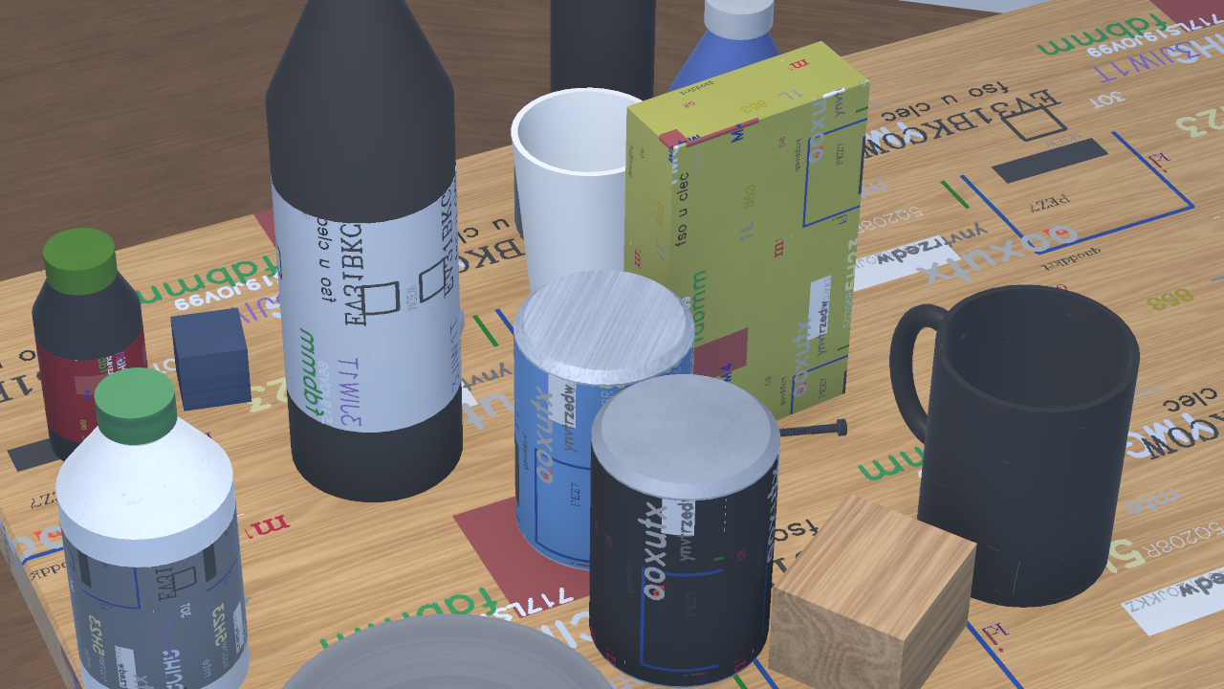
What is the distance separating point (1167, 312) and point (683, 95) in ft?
0.98

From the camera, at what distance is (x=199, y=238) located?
1430 mm

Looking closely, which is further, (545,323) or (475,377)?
(475,377)

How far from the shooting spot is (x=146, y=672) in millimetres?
1162

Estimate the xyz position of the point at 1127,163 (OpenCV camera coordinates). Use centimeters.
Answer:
(25.9, -9.1, 148.9)

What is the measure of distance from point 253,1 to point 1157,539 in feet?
6.75

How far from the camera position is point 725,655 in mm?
1188

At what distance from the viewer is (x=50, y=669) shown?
94.39 inches

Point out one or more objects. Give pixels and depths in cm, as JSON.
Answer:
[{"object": "can", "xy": [682, 529], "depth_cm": 114.0}, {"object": "bottle", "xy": [82, 331], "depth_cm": 125.3}]

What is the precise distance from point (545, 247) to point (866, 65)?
0.30m

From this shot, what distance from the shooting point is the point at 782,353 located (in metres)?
1.30

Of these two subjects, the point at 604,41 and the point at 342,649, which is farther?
the point at 604,41

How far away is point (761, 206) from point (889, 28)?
978 mm

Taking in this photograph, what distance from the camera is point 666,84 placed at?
2271 mm

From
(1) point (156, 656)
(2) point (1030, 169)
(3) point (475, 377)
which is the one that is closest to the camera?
(1) point (156, 656)

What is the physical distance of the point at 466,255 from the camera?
142.3 centimetres

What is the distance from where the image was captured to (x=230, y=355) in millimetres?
1317

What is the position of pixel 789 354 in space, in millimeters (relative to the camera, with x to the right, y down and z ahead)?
(78, 4, 1308)
